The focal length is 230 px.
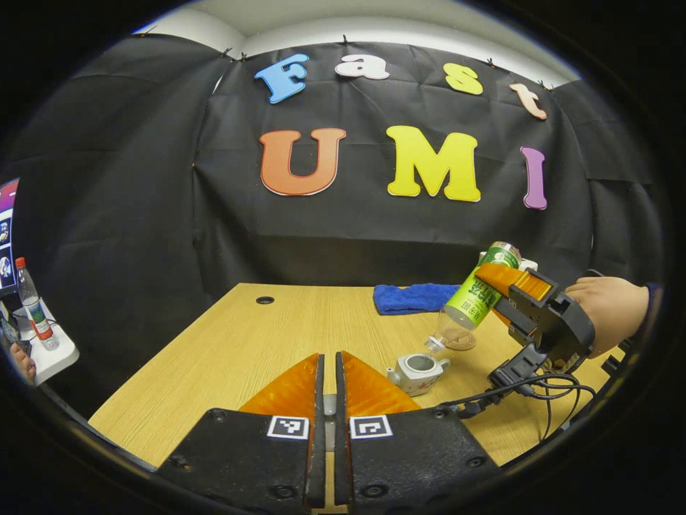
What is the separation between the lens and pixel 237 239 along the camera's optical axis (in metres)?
0.76

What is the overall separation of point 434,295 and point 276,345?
1.511ft

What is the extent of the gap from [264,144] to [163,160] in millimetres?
381

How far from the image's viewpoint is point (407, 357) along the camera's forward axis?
28.4 cm

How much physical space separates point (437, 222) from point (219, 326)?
73.0 centimetres

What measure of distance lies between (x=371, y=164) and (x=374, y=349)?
63.8 centimetres

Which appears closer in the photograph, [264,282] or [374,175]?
[374,175]

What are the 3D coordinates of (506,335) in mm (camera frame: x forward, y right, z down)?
(415, 396, 205)

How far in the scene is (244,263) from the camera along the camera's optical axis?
780 mm

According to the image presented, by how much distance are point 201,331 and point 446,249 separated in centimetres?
76.9

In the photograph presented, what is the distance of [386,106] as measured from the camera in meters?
0.67

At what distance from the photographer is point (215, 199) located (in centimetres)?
72.4

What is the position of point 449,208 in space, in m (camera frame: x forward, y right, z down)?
(0.714, 0.370, -0.192)

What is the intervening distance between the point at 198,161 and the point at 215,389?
85.5 centimetres

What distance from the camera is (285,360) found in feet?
1.12

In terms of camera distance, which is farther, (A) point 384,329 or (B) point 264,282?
(B) point 264,282

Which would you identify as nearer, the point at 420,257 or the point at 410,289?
the point at 410,289

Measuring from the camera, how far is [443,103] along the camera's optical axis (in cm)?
64.6

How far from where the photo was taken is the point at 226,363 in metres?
0.31

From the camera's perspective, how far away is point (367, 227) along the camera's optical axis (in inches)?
28.81

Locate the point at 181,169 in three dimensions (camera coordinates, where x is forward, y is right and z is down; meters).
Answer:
(0.618, -0.575, -0.371)
